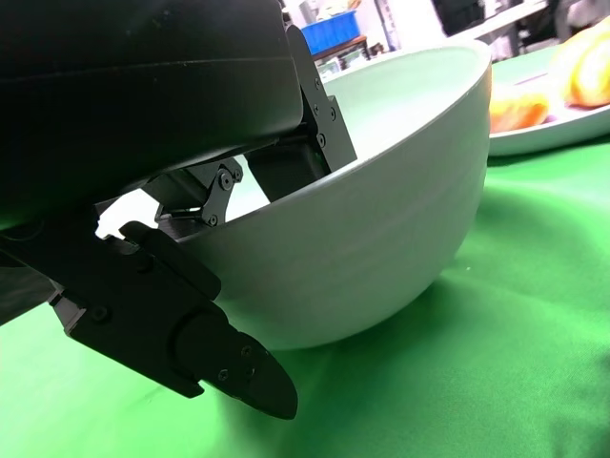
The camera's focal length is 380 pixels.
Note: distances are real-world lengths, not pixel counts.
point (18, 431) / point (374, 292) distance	0.245 meters
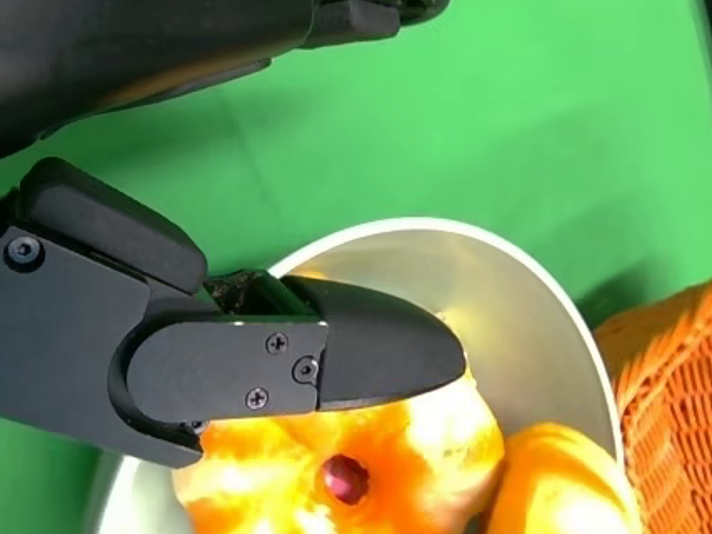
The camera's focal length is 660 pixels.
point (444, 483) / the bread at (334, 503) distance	0.035 meters
